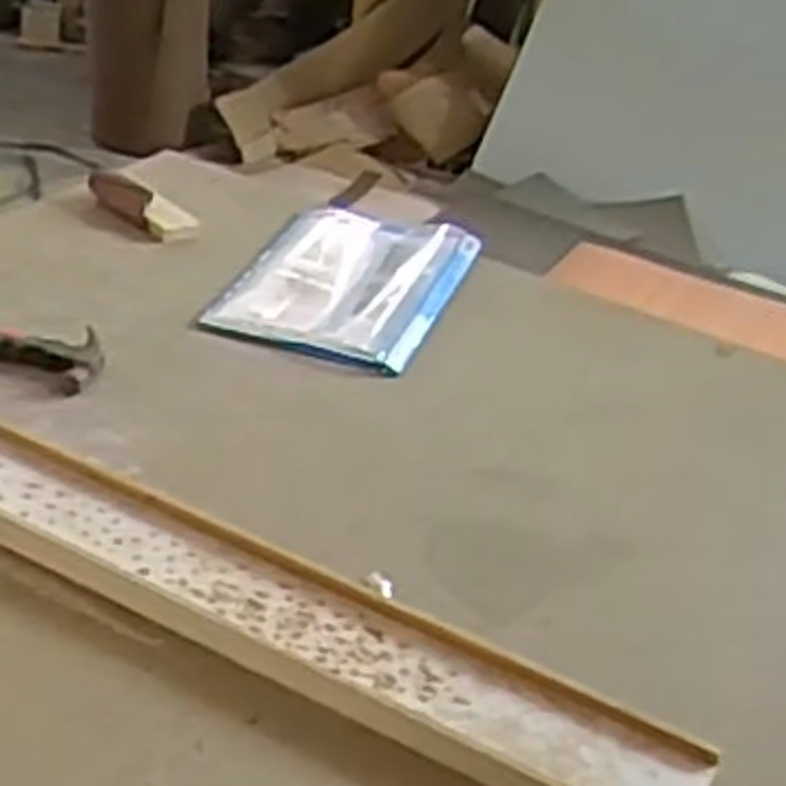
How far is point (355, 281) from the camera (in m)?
1.606
